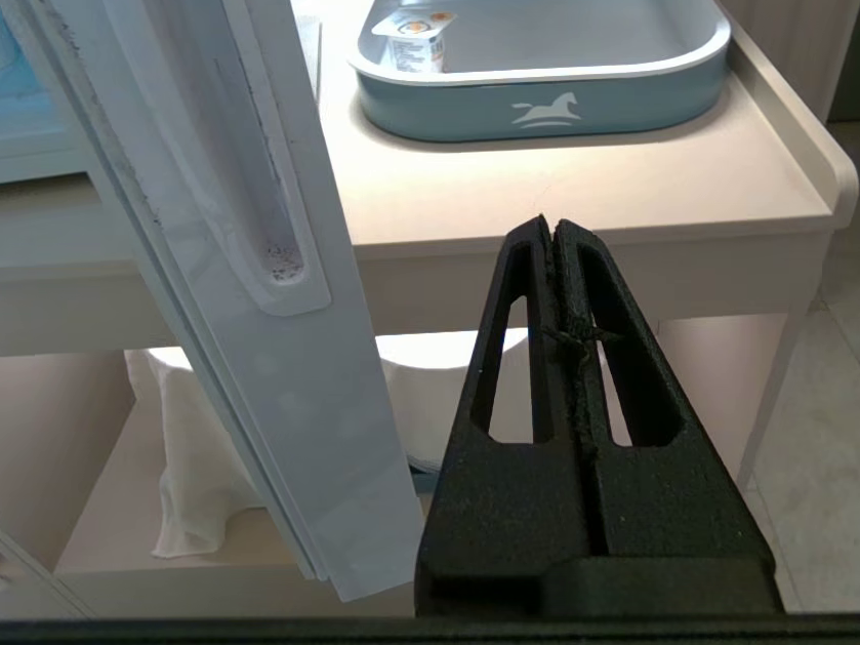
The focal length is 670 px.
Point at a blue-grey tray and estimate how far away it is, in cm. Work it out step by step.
Position in the image: (545, 102)
Edges: (347, 55), (731, 30)
Span in pixels = √((731 - 347)² + (55 - 30)²) = 385 px
Real span ≈ 32.9 cm
Depth = focal length · real span / span in pixels = 670 · 32.9 / 385 = 57.3 cm
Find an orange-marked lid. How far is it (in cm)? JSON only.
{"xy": [416, 39], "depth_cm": 57.9}
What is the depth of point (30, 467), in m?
0.79
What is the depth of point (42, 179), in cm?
54.5
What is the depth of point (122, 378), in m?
0.97
